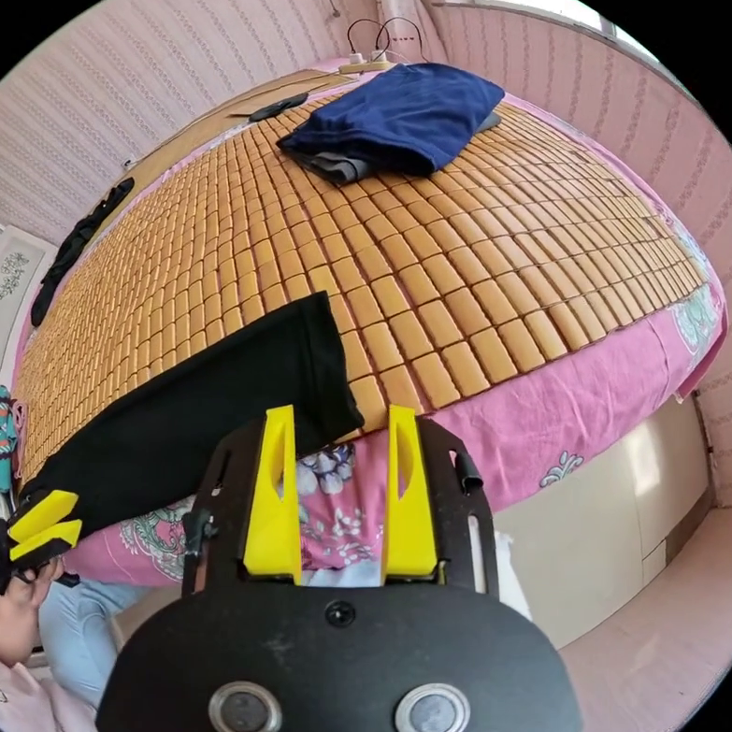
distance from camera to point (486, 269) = 179 millimetres
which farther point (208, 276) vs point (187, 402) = Point (208, 276)
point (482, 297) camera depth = 172 millimetres
